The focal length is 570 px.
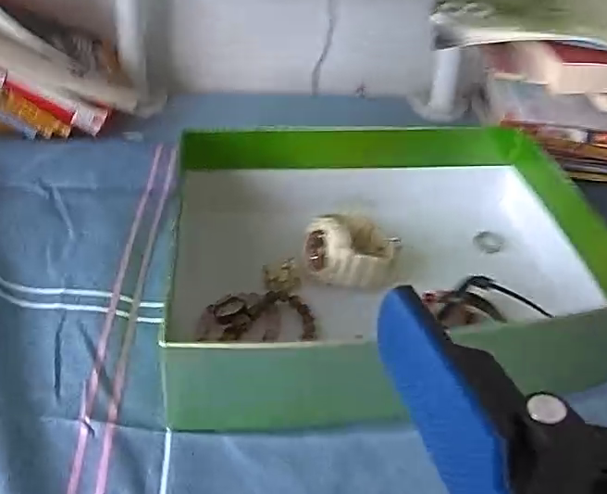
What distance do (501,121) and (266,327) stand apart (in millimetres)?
305

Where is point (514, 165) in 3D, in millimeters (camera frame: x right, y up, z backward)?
(179, 60, -451)

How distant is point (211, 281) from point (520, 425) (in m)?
0.31

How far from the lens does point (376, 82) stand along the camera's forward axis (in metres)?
0.67

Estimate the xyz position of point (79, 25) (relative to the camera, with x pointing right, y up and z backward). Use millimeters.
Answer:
(-252, 250, -577)

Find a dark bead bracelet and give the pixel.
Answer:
[248, 317]

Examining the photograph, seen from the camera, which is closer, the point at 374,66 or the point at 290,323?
the point at 290,323

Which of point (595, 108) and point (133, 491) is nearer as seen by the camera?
point (133, 491)

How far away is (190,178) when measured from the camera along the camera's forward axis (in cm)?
41.2

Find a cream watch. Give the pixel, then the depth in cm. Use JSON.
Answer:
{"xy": [346, 247], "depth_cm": 36.4}

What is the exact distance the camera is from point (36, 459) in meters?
0.26

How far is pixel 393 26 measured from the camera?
62.8cm

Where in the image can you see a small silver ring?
[489, 240]

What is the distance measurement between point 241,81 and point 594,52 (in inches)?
15.93

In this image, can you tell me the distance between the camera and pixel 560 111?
44.4cm

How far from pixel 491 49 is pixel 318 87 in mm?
240

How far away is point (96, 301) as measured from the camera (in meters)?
0.35

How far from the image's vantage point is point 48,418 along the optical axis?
0.28 meters

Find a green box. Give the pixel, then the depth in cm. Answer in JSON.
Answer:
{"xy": [356, 382], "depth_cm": 27.5}

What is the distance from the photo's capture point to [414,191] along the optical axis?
454mm

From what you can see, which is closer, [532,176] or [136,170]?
[532,176]
